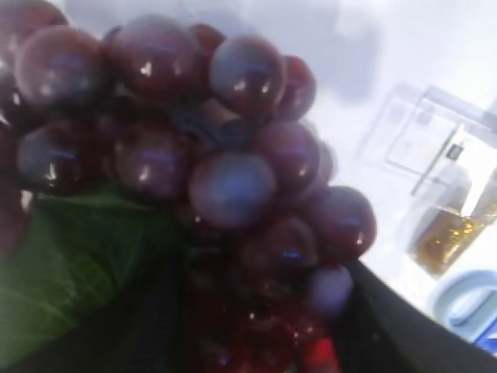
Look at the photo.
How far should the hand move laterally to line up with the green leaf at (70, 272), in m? That's 0.045 meters to the left.
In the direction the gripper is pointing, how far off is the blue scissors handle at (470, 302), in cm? 4.6 centimeters from the fingertips.
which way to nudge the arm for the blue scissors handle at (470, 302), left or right It's right for the blue scissors handle at (470, 302).
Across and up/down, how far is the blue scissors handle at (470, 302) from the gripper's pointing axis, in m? You'd move 0.100 meters to the right and 0.048 meters down.
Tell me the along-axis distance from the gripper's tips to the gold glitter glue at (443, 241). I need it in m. 0.029 meters forward.
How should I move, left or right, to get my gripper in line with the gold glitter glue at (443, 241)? From what I can see, right.
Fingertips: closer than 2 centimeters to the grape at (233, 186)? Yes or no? No
